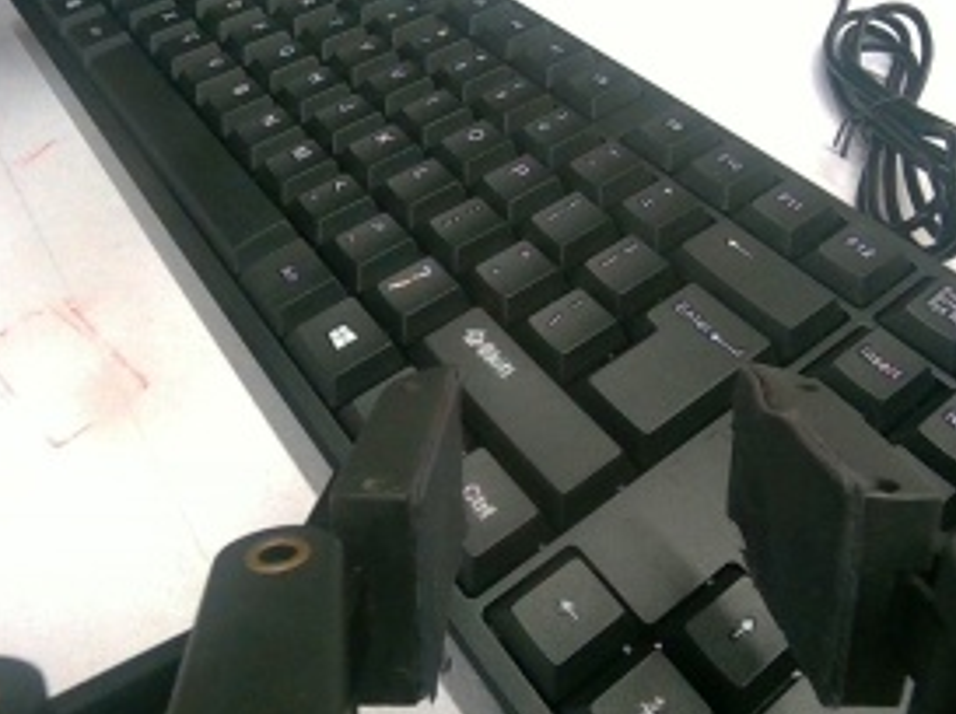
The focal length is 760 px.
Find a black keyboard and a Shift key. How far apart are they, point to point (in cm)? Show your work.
Black keyboard: pixel (442, 197), depth ~ 18.0 cm
Shift key: pixel (555, 449), depth ~ 13.7 cm
Gap in the image plane ~ 6.1 cm
Depth gap = 18.0 - 13.7 = 4.3 cm
Straight-line distance = sqrt(gap in the image plane**2 + depth gap**2) = sqrt(6.1**2 + 4.3**2) = 7.5 cm
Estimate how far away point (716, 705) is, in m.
0.113
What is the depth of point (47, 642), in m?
0.138
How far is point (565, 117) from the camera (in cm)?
19.4
